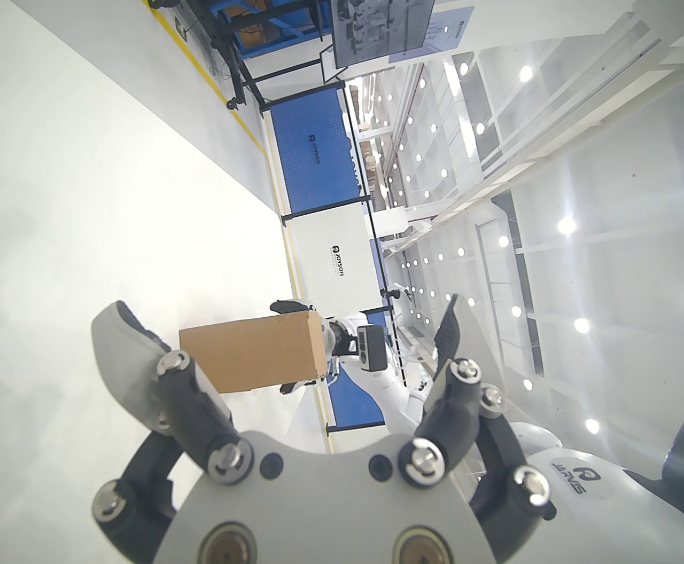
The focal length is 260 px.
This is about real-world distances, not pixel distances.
dist the point at <253, 157> to the point at <240, 110> = 1.5 ft
more distant of the point at <409, 156> / the point at <314, 188> = The point at <409, 156>
the point at <240, 110> distance to camera = 8.2 ft
depth to the point at <546, 313> = 14.1 ft
